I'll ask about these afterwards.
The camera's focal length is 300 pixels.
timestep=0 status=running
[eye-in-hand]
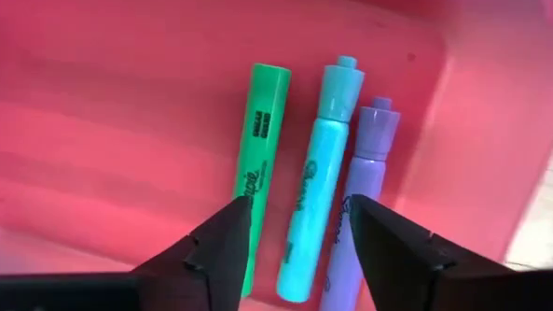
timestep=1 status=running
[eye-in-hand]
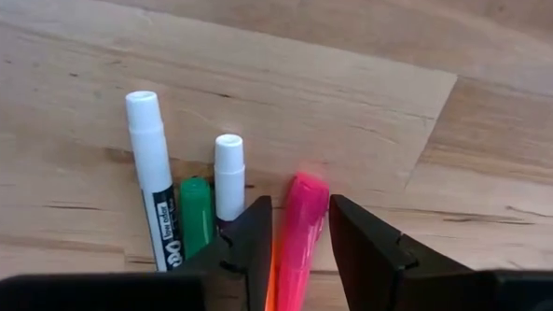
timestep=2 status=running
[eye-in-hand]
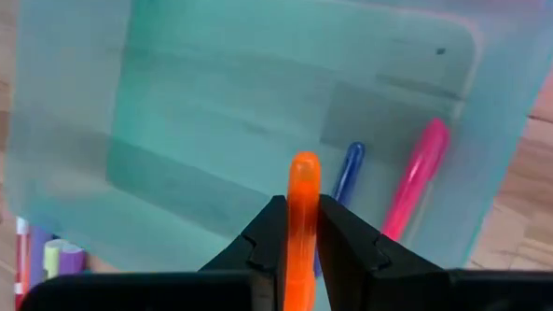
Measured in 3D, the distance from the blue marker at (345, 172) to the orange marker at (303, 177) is 7.5 cm.
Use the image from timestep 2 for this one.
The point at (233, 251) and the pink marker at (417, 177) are 12.8 cm apart.
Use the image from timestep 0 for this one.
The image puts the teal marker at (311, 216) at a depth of 14.3 cm.
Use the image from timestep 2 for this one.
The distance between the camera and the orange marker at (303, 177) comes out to 11.1 cm.
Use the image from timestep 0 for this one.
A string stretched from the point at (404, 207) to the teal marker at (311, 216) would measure 5.2 cm.
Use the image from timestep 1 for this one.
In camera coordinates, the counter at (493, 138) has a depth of 10.5 cm.
